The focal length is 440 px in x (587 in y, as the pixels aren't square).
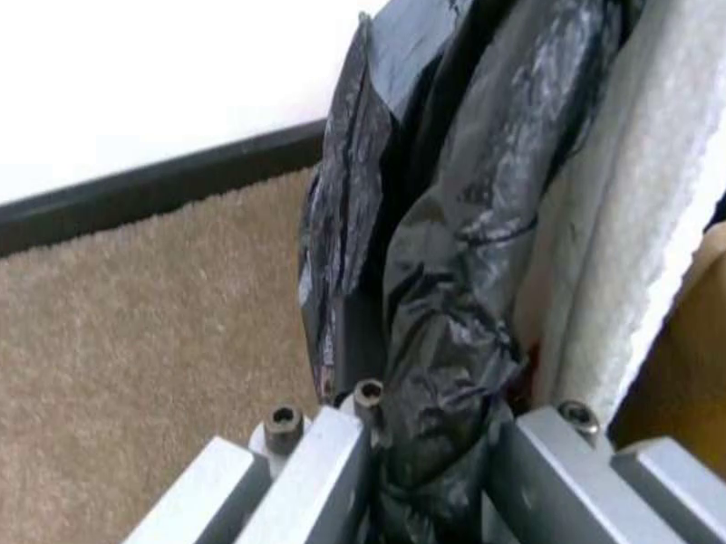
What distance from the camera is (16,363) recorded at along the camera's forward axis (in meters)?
0.363

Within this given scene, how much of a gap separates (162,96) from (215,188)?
0.089m

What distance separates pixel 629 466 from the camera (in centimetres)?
8.1

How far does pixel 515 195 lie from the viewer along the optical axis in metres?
0.083

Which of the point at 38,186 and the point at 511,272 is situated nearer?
the point at 511,272

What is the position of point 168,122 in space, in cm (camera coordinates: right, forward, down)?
(-15.8, 35.7, -9.1)

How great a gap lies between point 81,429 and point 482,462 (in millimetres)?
379

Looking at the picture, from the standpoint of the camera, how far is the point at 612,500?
0.072m

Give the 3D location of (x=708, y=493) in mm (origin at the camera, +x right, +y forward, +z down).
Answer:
(58, 74, 28)

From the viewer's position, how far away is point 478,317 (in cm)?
8.5

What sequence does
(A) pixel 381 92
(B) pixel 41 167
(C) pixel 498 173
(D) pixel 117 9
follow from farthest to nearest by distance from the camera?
(B) pixel 41 167 → (D) pixel 117 9 → (A) pixel 381 92 → (C) pixel 498 173

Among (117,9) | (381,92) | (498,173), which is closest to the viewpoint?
(498,173)

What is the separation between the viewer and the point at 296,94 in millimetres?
386

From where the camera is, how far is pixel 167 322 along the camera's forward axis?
1.277 feet

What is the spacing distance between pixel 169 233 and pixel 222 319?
0.080 metres

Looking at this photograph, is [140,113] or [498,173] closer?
[498,173]

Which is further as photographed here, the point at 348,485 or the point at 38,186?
the point at 38,186

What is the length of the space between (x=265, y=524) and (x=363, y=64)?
0.104 m

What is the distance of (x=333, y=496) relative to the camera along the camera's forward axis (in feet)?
0.253

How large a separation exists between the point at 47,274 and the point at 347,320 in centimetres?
37.6

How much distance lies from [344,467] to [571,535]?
4.0 cm

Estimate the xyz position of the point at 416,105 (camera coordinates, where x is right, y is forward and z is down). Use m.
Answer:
(0.014, 0.119, -0.033)

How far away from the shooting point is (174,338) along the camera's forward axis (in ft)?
1.269
